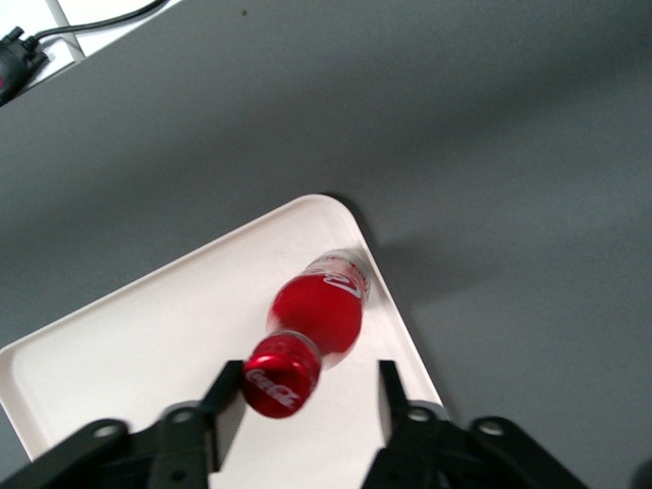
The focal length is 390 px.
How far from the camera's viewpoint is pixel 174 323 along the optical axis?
33.9 cm

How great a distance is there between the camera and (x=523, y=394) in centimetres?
30.9

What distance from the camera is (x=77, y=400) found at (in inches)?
14.11

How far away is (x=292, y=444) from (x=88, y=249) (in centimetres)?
24.7

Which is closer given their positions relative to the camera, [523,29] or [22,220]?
[523,29]

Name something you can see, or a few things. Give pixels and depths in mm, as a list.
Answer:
- tray (132, 346): 346 mm
- coke bottle (318, 321): 175 mm

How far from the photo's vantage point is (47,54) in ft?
1.132

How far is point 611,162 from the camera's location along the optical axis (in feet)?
0.934

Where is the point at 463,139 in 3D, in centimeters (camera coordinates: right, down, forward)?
(10.0, -8.0, 29.6)

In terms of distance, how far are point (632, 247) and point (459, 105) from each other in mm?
166

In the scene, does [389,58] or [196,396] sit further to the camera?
[196,396]

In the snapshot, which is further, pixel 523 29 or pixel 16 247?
pixel 16 247

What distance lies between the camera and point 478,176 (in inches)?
11.71

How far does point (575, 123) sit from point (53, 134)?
423 mm

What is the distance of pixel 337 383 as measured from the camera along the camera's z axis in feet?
1.062

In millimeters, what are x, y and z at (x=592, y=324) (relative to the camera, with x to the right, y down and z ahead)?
(200, 61, 297)

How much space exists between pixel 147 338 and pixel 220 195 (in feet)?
0.472

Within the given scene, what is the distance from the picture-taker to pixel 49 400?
1.189ft
